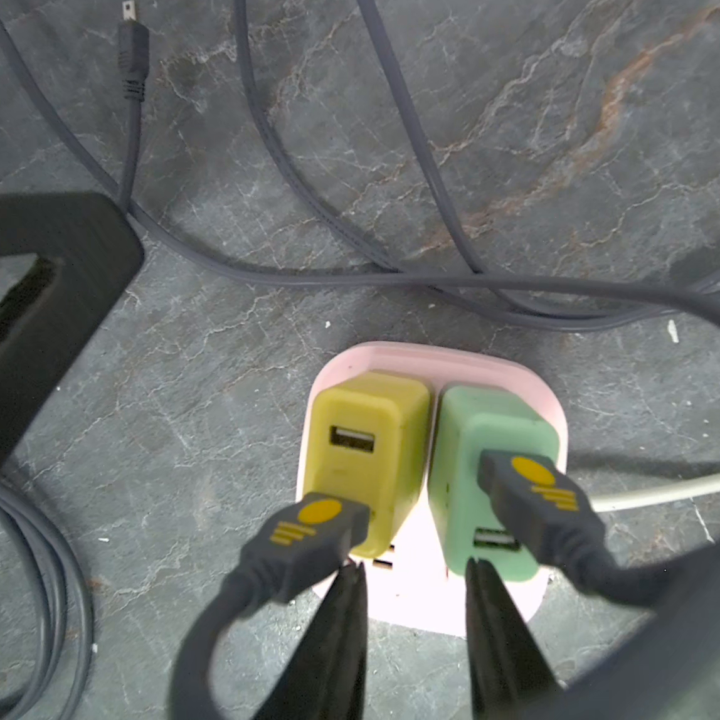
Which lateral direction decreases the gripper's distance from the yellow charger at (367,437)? left
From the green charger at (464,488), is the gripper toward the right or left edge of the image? left
